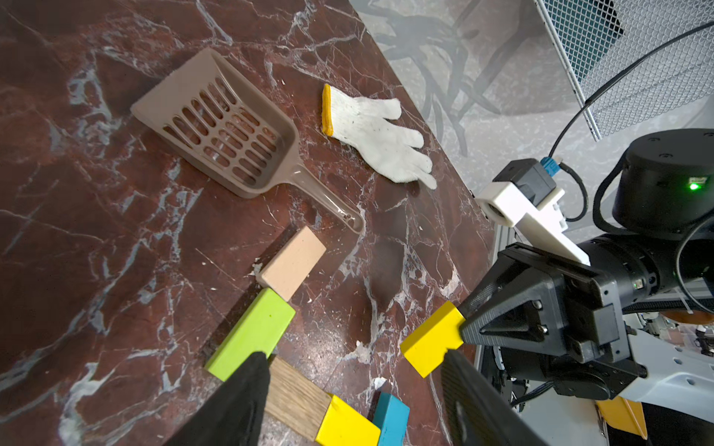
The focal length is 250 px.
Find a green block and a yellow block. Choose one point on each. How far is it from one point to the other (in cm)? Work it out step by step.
Green block: pixel (256, 333), depth: about 17.8 cm
Yellow block: pixel (425, 346), depth: about 21.6 cm
Offset in the image plane: about 13.3 cm
Depth offset = 21.6 - 17.8 = 3.8 cm
Total distance = sqrt(offset in the image plane^2 + depth offset^2) = sqrt(13.3^2 + 3.8^2) = 13.8 cm
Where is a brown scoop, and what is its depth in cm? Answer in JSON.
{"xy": [216, 119], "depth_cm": 21.5}
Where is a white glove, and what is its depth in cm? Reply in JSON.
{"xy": [355, 123], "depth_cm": 32.7}
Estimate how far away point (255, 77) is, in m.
0.258
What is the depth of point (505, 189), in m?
0.195
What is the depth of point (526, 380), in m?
0.398
